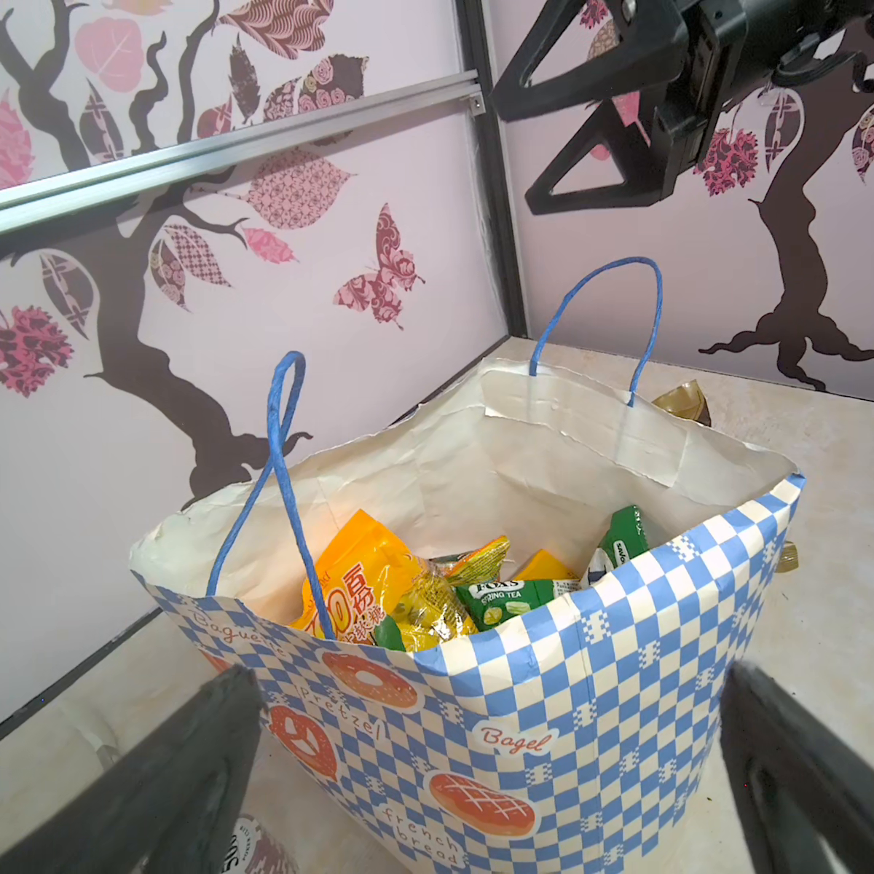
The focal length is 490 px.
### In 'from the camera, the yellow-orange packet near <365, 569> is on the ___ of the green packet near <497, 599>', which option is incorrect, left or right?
right

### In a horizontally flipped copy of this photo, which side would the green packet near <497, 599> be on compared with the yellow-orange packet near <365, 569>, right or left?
left

